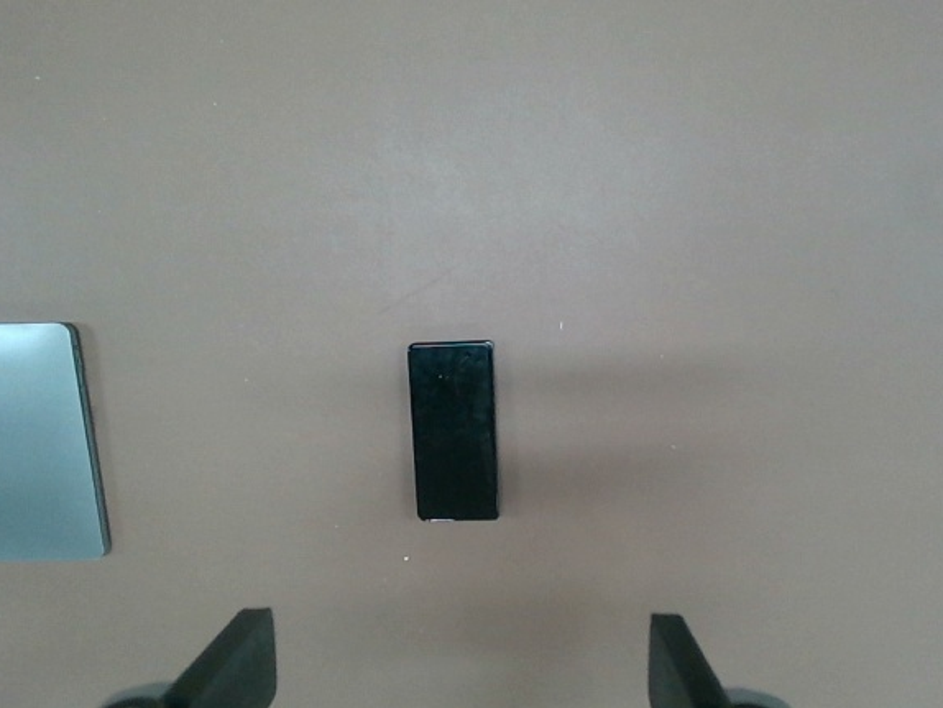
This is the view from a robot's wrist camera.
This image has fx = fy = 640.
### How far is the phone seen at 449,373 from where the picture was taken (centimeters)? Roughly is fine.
54cm

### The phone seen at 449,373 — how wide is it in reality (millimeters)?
70mm

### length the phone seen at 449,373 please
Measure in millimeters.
155mm

